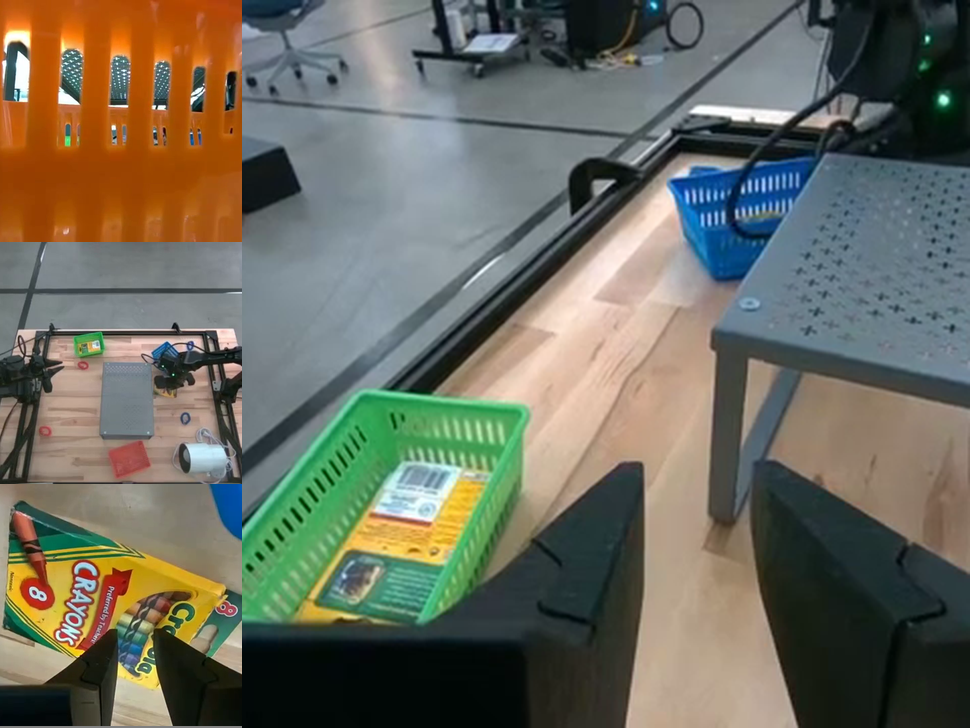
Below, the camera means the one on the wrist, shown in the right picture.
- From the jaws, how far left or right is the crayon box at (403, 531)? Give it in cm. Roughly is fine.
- Around 14 cm left.
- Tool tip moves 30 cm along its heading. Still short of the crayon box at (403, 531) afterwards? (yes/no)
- no
